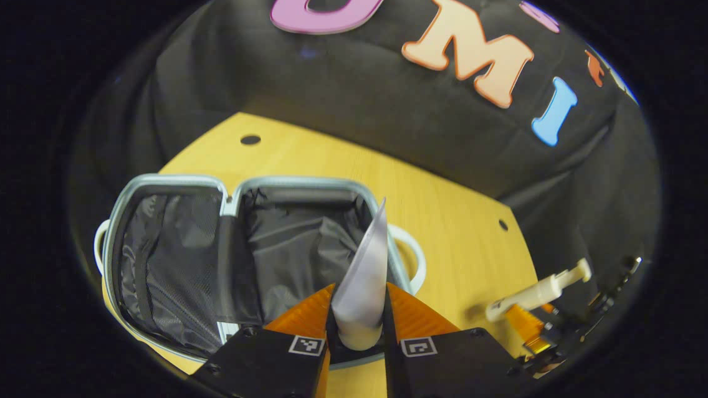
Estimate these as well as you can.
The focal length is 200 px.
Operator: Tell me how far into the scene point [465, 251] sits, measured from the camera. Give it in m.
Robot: 0.42 m
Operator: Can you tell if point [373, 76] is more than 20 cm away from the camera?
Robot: yes
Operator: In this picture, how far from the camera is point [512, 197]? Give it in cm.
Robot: 59 cm
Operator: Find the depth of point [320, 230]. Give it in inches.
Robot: 13 in
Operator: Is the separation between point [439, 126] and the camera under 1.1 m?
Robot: yes
